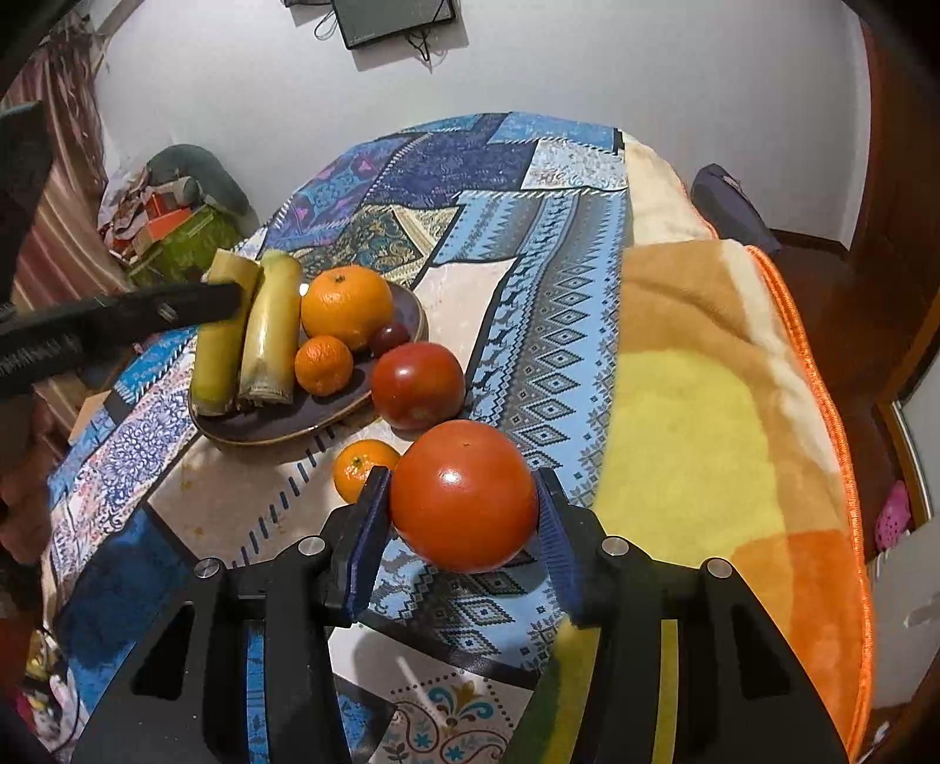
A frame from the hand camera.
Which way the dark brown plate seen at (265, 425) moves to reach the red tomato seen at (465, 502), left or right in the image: right.
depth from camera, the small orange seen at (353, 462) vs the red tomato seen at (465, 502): farther
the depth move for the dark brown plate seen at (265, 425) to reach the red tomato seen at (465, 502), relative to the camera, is closer
